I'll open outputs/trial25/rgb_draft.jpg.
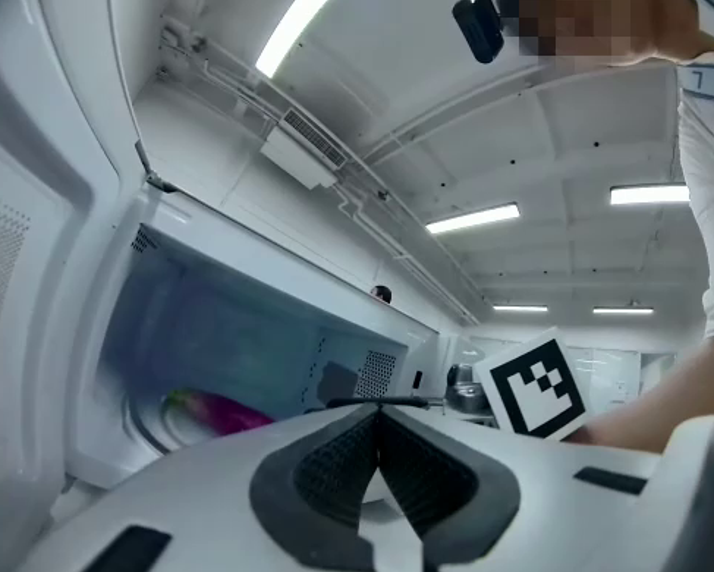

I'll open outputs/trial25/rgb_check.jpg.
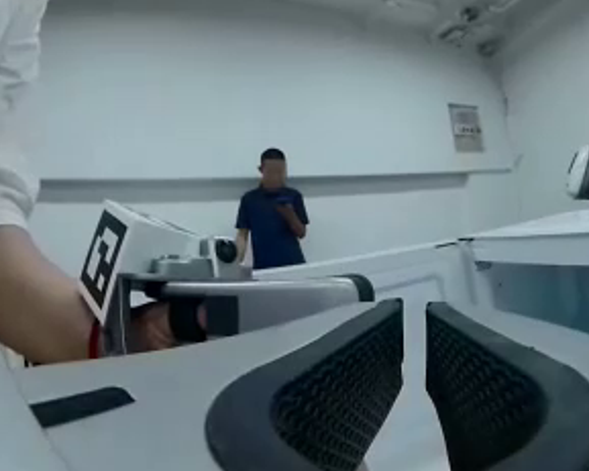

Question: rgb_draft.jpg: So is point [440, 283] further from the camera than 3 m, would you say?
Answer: Yes

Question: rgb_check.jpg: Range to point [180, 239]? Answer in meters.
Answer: Approx. 0.24 m

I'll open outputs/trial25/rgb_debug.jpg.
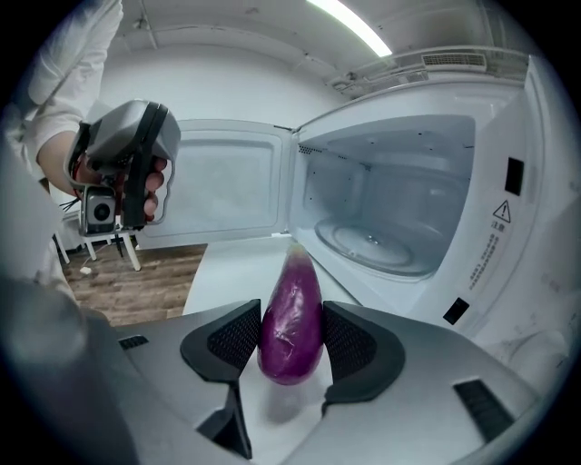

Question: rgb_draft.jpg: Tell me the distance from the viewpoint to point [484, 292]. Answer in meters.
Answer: Approx. 5.36 m

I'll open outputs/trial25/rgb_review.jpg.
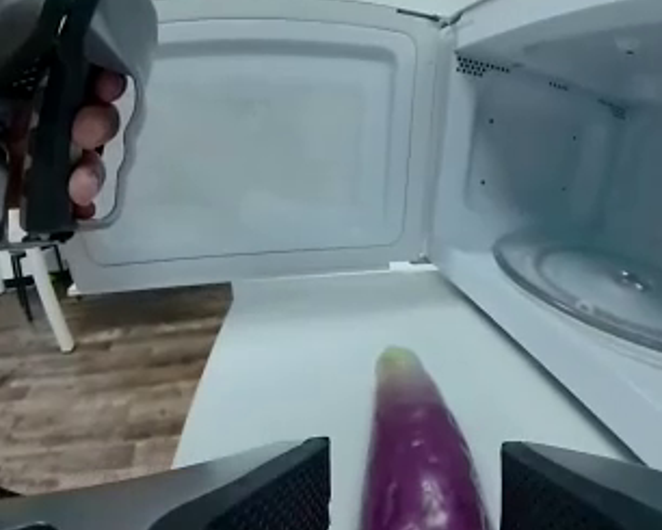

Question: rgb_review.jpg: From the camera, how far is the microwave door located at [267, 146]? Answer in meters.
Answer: Approx. 0.28 m

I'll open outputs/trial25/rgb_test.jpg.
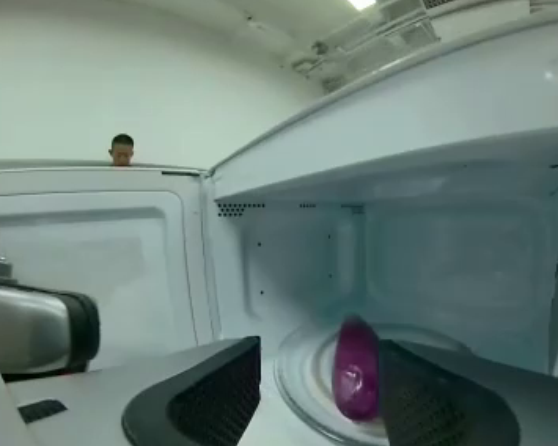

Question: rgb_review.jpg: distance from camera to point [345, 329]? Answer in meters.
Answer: Approx. 0.25 m

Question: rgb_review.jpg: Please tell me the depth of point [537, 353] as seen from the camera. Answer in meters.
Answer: Approx. 0.18 m

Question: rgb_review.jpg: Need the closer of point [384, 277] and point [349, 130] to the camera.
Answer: Point [349, 130]

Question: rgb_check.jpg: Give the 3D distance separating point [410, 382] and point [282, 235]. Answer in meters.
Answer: Approx. 1.67 m

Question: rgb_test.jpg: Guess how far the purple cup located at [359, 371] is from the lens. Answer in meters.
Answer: Approx. 0.14 m

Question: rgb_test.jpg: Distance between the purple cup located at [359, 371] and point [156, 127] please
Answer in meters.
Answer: Approx. 2.42 m

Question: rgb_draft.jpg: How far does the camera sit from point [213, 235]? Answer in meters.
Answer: Approx. 0.15 m

